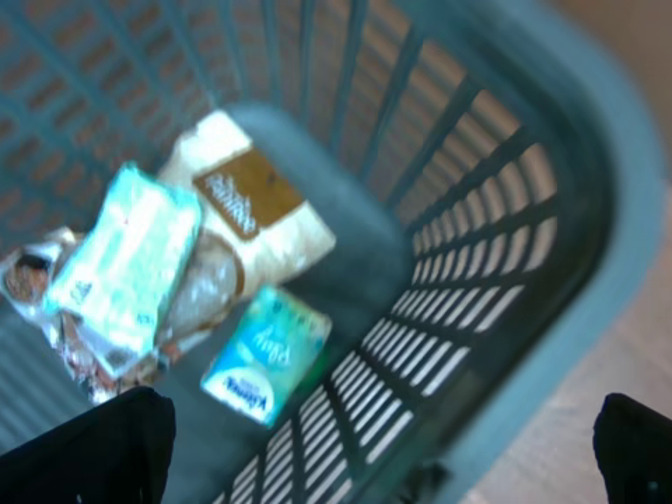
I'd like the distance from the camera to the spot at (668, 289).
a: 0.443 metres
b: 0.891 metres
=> a
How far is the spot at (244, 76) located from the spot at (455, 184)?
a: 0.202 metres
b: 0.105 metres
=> a
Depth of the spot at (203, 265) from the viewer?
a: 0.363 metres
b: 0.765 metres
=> a
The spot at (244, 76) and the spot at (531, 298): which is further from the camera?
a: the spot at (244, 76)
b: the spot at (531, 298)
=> a
